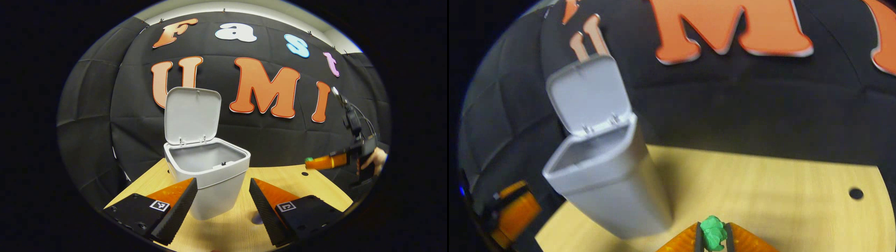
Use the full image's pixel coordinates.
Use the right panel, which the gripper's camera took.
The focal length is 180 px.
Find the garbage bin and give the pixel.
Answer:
[605,183]

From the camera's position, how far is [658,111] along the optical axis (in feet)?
2.159

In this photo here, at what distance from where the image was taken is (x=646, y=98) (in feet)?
2.115

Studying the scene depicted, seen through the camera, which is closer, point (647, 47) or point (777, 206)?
point (777, 206)

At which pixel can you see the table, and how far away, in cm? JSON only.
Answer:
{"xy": [793, 205], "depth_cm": 32.9}

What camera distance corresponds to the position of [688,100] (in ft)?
1.831

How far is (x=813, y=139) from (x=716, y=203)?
1.244ft

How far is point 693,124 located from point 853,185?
0.608m

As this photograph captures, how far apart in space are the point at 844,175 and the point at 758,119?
1.188 feet

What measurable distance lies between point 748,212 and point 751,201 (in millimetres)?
40

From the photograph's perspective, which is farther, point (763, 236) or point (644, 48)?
point (644, 48)

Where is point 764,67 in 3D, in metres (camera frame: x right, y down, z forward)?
(0.219, -0.176, 0.367)

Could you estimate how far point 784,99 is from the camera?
390mm

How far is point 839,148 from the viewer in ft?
1.152

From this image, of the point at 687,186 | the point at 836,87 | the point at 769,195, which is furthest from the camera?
the point at 687,186

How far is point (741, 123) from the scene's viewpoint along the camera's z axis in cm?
51.8

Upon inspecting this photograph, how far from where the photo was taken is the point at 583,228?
20.21 inches

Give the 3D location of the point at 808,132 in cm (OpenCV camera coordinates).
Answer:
(40.7, 0.7, 40.1)

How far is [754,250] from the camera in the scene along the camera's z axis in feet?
0.254
